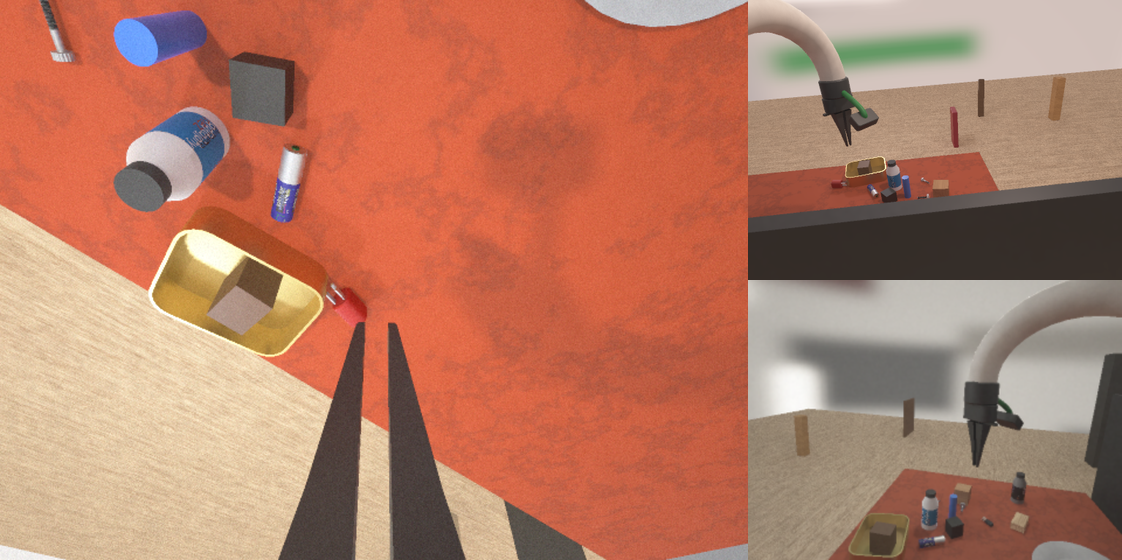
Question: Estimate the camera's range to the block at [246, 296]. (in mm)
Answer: 363

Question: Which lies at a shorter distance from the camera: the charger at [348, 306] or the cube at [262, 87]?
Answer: cube

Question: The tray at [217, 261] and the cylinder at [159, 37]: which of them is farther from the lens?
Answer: tray

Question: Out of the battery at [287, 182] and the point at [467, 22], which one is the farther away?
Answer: battery at [287, 182]

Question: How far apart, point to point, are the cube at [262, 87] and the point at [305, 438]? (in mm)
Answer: 1950

